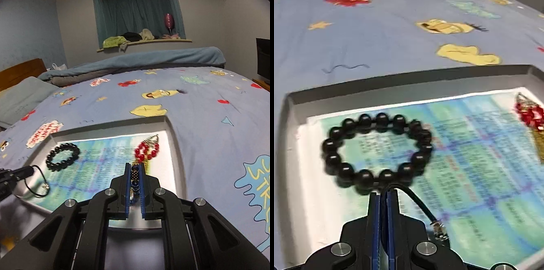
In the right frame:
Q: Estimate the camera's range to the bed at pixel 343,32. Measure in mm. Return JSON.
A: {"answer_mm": 397}
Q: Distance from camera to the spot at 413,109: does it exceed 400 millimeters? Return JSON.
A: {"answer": false}
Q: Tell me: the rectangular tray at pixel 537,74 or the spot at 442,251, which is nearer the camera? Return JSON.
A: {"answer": "spot at 442,251"}
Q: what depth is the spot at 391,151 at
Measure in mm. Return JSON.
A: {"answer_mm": 203}
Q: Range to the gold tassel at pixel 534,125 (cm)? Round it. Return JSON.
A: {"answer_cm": 25}
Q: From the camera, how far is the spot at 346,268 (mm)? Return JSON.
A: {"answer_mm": 68}
